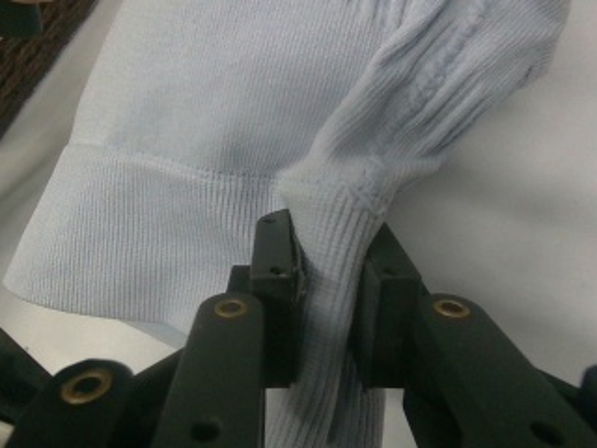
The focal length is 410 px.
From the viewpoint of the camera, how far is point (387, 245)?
0.293ft

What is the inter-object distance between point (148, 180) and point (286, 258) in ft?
0.232

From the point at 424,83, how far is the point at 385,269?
0.153ft

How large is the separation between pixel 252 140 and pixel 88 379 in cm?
8.1

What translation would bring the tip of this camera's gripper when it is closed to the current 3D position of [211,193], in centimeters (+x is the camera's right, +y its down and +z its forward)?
(-3.0, -1.8, 1.2)

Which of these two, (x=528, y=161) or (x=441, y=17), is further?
(x=528, y=161)

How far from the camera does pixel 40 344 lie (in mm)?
216

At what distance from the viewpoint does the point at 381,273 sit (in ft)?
0.258

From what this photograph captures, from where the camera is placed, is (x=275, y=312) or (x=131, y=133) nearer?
(x=275, y=312)

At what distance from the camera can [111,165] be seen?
0.136m

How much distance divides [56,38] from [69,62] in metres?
0.022

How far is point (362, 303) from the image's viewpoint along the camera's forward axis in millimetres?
85

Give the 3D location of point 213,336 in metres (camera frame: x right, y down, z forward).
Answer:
(-0.014, 0.018, 0.065)

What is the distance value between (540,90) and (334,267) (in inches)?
6.04

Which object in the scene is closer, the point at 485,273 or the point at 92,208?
the point at 92,208

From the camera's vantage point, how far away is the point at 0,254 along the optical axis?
0.825 feet

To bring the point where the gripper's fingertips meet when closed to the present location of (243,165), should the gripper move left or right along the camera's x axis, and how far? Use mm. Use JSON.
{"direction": "left", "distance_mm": 20}

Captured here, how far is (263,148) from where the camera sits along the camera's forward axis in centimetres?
12.0

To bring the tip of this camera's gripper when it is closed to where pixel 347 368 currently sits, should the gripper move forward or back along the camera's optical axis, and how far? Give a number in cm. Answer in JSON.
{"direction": "back", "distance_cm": 2.4}

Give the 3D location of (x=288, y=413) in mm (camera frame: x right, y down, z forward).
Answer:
(-2, 40, 84)

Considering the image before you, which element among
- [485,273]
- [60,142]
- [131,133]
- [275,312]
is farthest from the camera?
[60,142]

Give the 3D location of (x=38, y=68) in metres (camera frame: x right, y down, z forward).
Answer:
(-0.201, -0.120, 0.300)

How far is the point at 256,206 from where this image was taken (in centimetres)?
12.3

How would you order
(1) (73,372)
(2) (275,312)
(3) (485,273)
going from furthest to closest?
(3) (485,273) → (2) (275,312) → (1) (73,372)

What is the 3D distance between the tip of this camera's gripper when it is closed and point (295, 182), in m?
0.024

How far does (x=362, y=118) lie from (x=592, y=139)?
0.128 metres

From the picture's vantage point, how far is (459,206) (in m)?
0.175
